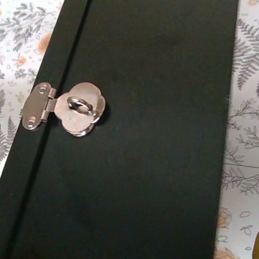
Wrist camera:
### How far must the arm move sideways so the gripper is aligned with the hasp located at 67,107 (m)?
0.019m left.

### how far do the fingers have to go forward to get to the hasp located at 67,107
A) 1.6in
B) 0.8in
A)

